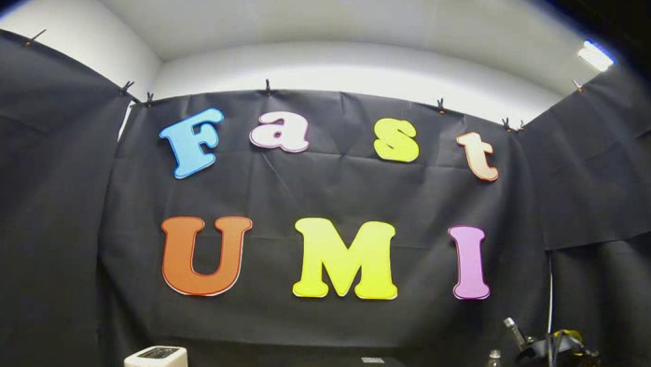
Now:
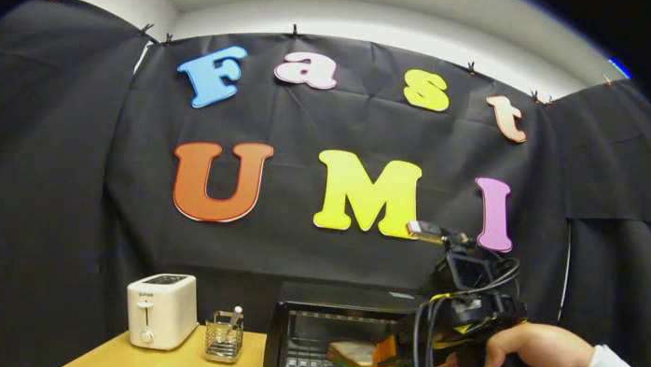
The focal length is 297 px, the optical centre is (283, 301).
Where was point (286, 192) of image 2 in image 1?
[266, 264]
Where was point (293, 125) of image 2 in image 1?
[269, 194]
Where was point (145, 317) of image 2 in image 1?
out of view
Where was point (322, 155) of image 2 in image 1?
[298, 224]
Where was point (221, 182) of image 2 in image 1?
[205, 257]
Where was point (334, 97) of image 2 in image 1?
[307, 160]
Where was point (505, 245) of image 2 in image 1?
[482, 291]
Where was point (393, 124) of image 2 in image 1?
[365, 183]
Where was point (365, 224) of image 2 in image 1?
[342, 290]
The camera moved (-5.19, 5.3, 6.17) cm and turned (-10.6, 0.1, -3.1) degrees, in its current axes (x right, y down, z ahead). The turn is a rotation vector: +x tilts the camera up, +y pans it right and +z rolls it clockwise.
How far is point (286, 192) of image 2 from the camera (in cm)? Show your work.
In image 1: (266, 264)
Lens distortion: too large to triangulate
Depth ≈ 81.3 cm
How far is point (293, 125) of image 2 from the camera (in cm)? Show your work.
In image 1: (269, 194)
Lens distortion: too large to triangulate
Depth ≈ 77.6 cm
